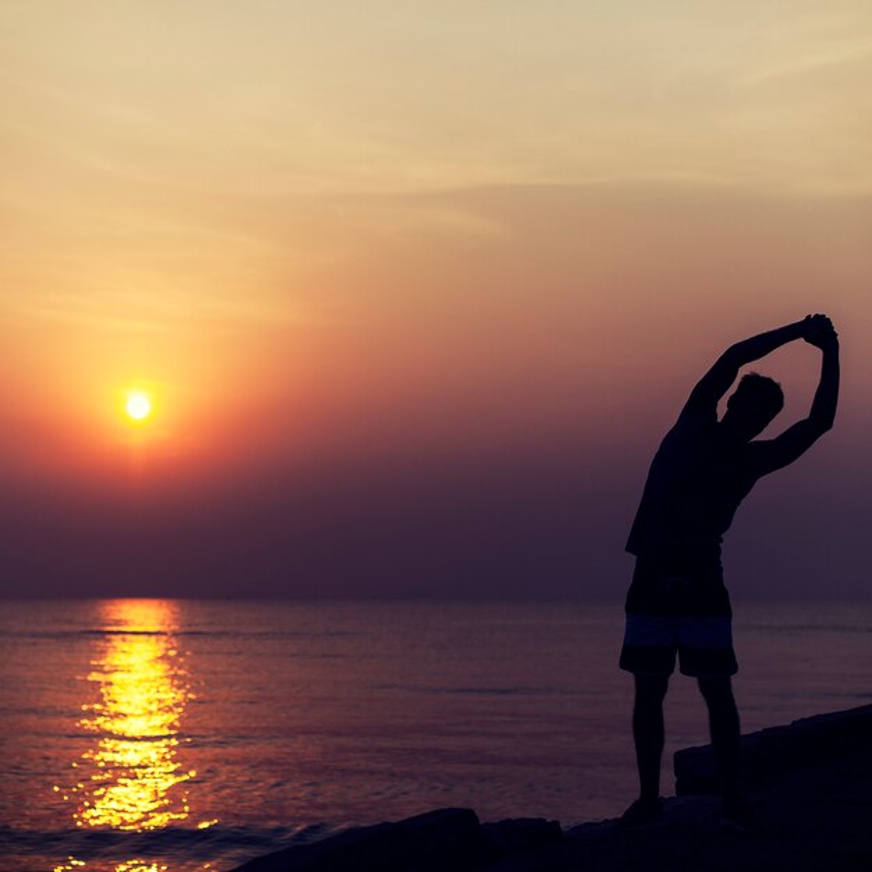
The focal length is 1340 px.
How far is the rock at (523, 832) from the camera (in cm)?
610.9
